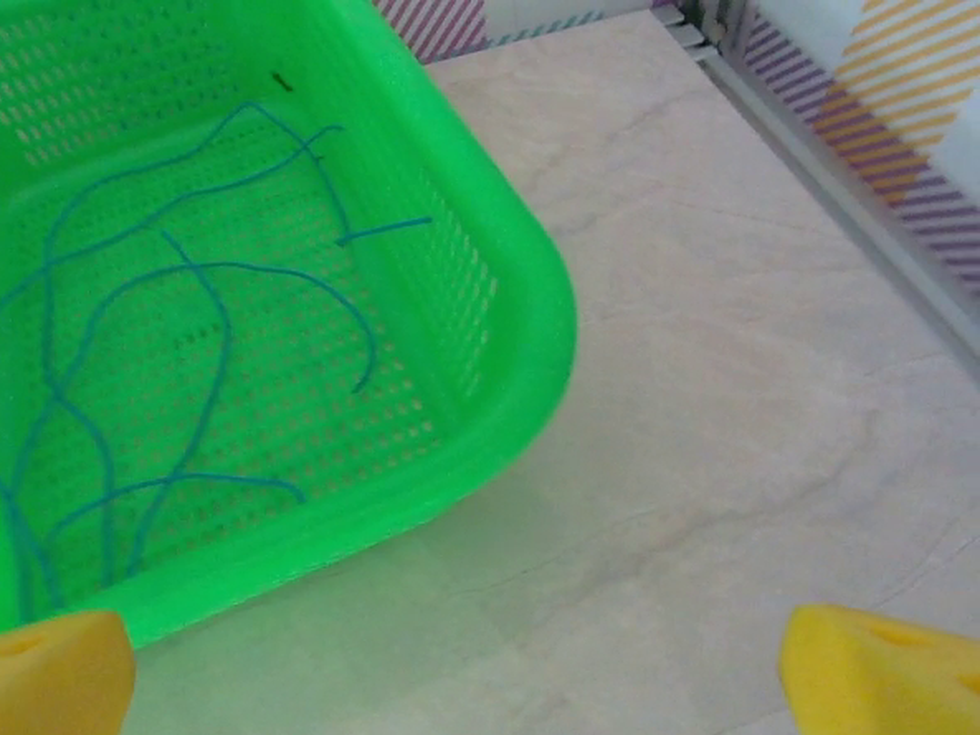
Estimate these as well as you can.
Measured along the approach axis, the fingertips are short of the green basket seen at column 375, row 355 by 0.207 m.
The green basket is positioned to the gripper's left.
